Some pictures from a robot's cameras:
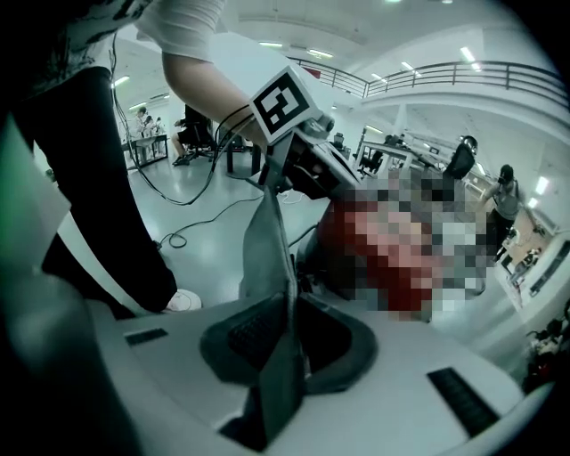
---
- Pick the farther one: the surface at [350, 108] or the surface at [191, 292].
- The surface at [350, 108]
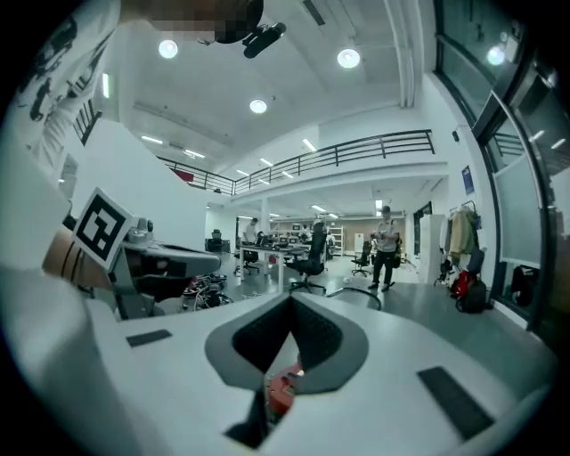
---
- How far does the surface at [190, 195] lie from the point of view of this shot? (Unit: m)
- 3.56 m
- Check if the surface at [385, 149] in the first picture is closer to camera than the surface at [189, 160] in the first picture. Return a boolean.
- True
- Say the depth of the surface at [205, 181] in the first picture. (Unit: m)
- 1.33 m
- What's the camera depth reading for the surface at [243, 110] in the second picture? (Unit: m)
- 4.21 m
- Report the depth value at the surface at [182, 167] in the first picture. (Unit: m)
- 1.70 m
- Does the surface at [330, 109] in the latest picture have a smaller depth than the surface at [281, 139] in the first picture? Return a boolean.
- False
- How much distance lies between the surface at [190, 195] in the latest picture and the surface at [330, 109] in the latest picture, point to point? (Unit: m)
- 5.33 m
